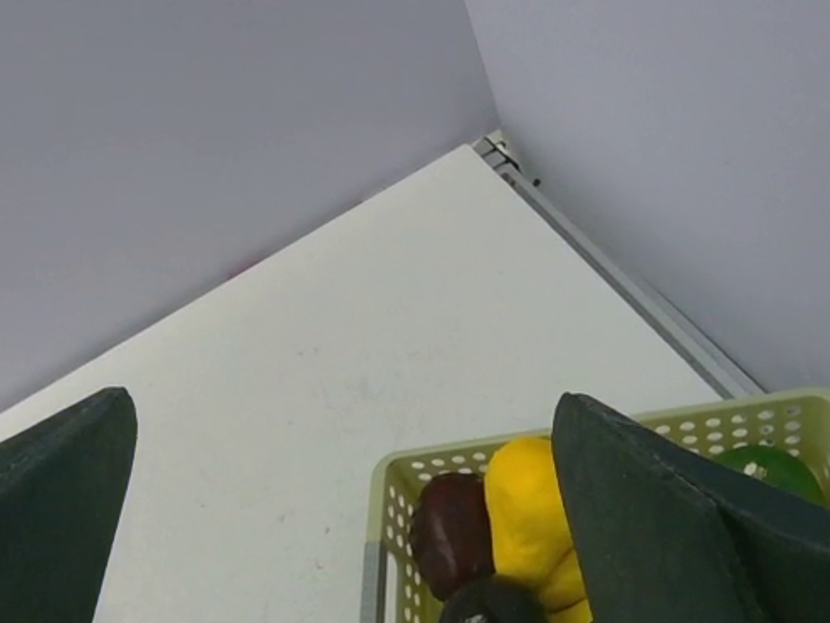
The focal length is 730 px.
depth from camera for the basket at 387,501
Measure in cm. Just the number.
49.6

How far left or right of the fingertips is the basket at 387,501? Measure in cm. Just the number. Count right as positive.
2.5

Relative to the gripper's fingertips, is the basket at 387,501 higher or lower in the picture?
lower

